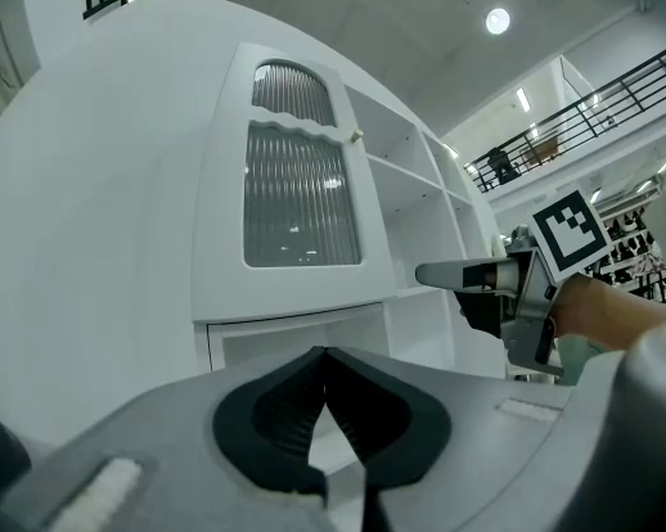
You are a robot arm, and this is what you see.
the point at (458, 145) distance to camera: 406.3cm.
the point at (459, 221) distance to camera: 79.2cm.
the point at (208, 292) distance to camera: 18.2cm.
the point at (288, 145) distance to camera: 28.5cm.
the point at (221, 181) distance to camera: 21.1cm.
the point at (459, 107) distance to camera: 345.5cm.
